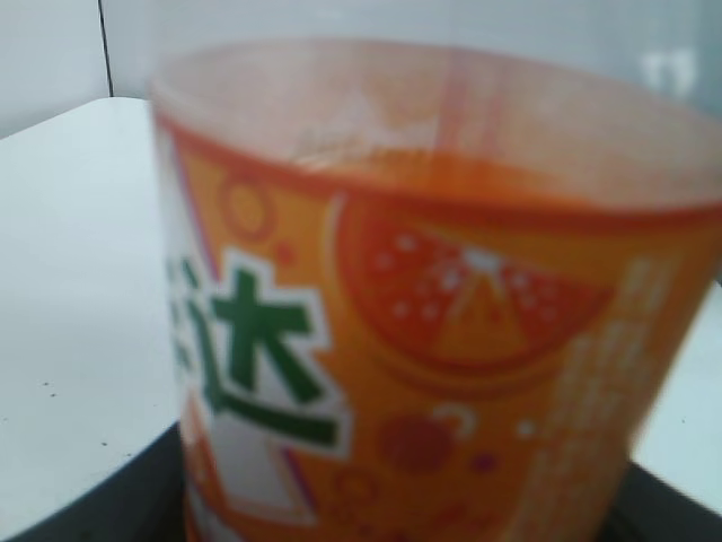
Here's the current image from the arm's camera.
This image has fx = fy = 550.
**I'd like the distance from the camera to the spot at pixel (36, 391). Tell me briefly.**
Approximately 23 centimetres.

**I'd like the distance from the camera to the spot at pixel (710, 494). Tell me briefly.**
Approximately 20 centimetres.

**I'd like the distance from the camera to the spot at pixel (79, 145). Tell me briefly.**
Approximately 49 centimetres.

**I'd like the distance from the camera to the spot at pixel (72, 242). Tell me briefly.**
Approximately 34 centimetres.

